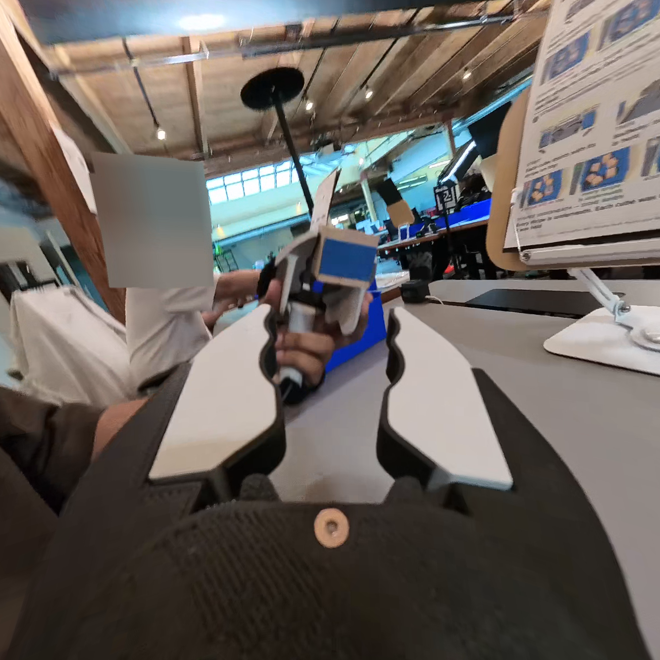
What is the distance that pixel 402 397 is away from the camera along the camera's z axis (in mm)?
82

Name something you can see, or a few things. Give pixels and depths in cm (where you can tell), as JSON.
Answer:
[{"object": "instruction sheet", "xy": [608, 107], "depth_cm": 28.4}, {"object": "grey table", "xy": [551, 410], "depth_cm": 30.0}, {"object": "blue bin", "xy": [365, 341]}, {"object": "white document stand", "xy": [608, 346], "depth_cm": 35.8}]

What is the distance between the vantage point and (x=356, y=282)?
0.714 ft

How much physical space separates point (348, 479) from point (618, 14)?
544 mm

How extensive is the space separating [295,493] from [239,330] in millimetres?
266

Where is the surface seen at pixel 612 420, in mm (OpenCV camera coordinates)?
(257, 82, 266)

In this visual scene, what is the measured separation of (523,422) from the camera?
0.246 feet

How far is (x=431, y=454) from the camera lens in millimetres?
67

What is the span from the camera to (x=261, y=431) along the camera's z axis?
7.2 centimetres

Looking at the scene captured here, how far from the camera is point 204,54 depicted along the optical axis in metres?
2.856

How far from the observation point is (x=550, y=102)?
0.337 meters

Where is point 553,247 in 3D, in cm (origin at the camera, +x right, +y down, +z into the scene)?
(24.7, -9.0, 31.9)

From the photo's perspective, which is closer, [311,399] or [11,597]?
[11,597]

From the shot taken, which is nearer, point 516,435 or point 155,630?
point 155,630

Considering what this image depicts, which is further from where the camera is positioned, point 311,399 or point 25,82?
point 25,82

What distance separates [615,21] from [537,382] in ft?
1.248

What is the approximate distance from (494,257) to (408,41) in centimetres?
593.0

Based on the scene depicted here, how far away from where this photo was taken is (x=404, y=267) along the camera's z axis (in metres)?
3.608
